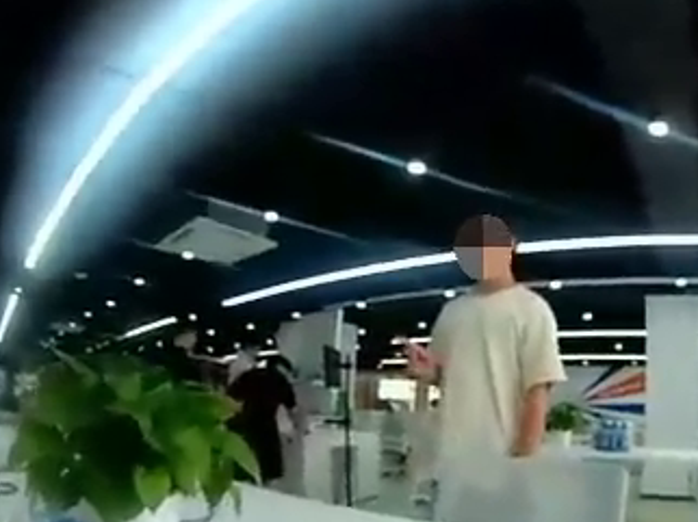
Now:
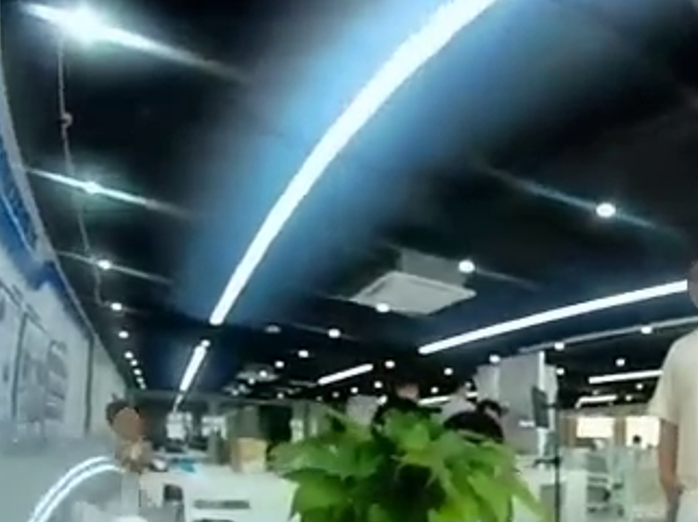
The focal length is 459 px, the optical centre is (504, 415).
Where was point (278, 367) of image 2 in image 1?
[86, 317]
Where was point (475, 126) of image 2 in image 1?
[302, 71]
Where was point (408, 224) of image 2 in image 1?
[220, 168]
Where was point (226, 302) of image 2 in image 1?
[38, 245]
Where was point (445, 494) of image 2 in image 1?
[153, 449]
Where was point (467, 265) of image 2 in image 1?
[272, 214]
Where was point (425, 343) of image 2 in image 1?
[228, 295]
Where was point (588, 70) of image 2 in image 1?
[429, 25]
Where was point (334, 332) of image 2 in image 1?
[140, 281]
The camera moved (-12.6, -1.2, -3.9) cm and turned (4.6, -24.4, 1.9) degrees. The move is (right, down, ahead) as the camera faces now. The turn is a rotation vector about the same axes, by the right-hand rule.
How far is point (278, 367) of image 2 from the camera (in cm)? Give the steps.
Match in image 1: (86, 317)
Lens distortion: too large to triangulate
Depth by eye ~ 516.3 cm
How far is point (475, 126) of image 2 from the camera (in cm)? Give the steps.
Match in image 1: (302, 71)
Lens distortion: too large to triangulate
Depth by eye ~ 236.9 cm
